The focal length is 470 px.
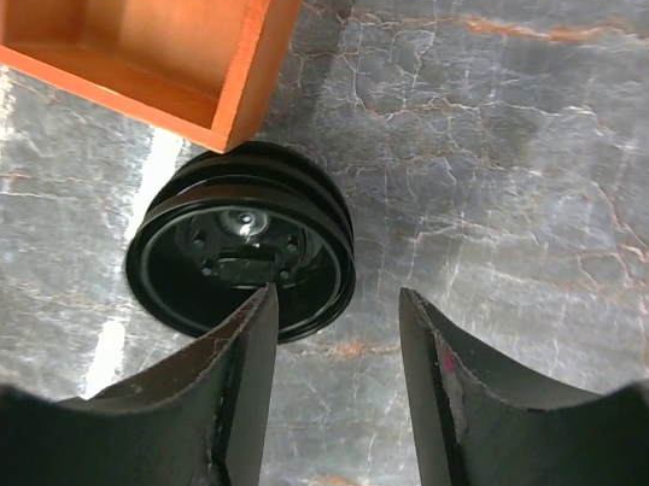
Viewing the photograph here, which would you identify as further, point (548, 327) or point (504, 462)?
point (548, 327)

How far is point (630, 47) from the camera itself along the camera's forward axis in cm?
18.1

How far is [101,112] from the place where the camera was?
0.225 metres

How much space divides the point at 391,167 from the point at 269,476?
0.697 ft

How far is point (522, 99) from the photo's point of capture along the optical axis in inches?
7.66

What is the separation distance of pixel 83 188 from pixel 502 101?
0.672ft

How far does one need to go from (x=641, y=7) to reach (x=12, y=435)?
22.9cm

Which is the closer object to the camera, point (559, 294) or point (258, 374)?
point (258, 374)

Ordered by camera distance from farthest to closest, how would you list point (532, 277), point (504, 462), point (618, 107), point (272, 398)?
point (272, 398)
point (532, 277)
point (618, 107)
point (504, 462)

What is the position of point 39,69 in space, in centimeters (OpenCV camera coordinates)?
(-10.2, -6.3, 17.1)

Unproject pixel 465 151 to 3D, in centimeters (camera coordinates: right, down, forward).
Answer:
(6.3, -4.1, 20.7)

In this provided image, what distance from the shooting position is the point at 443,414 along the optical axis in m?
0.083

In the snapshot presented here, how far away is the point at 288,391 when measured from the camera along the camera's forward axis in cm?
27.2

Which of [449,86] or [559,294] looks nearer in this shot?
[449,86]

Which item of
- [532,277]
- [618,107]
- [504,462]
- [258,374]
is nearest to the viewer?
[504,462]

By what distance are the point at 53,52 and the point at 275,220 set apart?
0.107 metres

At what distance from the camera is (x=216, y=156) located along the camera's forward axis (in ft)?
0.637

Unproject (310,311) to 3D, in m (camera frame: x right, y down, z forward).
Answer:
(-0.006, 0.030, 0.209)

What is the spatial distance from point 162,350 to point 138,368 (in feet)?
0.073

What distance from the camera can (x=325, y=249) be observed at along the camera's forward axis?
197 millimetres

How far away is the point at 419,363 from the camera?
109 millimetres

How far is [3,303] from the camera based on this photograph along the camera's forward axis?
0.278 m

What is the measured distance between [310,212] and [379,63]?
74mm
